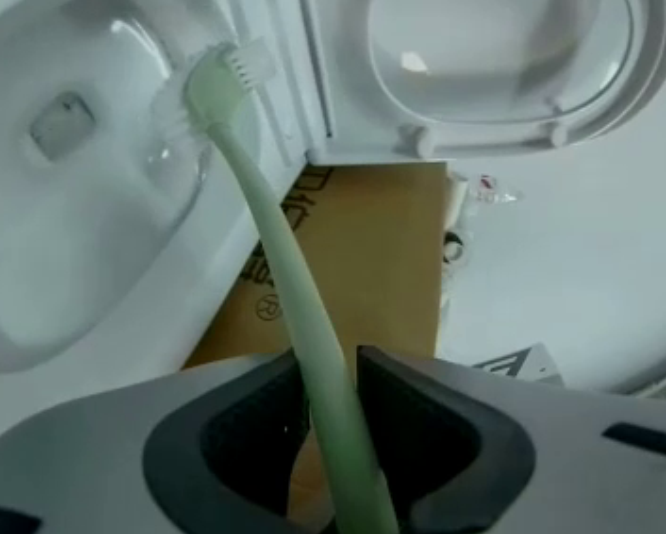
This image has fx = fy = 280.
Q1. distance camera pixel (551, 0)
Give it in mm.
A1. 210mm

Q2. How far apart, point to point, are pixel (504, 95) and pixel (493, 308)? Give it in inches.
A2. 38.5in

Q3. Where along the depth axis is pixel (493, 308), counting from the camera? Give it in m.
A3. 1.123m

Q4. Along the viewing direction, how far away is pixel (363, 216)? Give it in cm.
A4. 42.8cm

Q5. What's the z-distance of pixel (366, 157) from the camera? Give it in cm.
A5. 42.6cm

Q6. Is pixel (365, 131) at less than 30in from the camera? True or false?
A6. true

